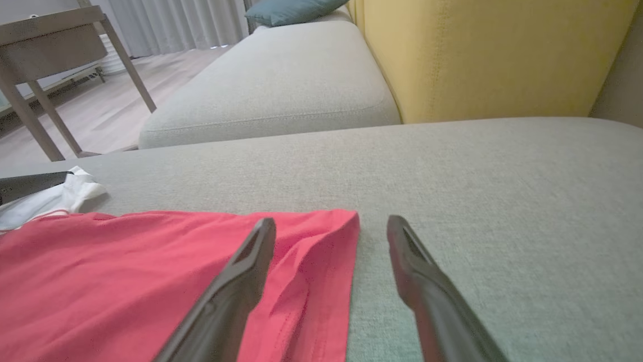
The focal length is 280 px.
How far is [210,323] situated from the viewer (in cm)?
6.3

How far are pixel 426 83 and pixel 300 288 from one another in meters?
0.433

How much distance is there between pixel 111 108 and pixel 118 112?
0.576 feet

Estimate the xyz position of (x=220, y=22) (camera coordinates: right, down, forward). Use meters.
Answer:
(-1.178, -1.855, 3.381)

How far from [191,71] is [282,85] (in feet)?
7.876

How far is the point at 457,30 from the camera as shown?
405 mm

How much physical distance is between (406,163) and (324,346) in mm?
192

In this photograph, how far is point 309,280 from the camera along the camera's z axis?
0.541 ft

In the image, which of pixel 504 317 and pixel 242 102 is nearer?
pixel 504 317

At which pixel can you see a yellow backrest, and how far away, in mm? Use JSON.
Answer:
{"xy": [489, 39], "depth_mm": 399}

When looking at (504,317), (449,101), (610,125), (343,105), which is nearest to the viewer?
(504,317)

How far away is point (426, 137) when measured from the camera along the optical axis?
0.326 metres

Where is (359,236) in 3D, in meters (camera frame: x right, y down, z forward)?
(0.028, 0.041, 0.201)

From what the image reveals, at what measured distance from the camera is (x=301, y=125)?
54.3cm

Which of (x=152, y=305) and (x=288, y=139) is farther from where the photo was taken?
(x=288, y=139)

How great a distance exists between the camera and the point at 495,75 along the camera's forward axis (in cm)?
42.3

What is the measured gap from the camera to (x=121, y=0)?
129.23 inches

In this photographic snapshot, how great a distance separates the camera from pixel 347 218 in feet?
0.630
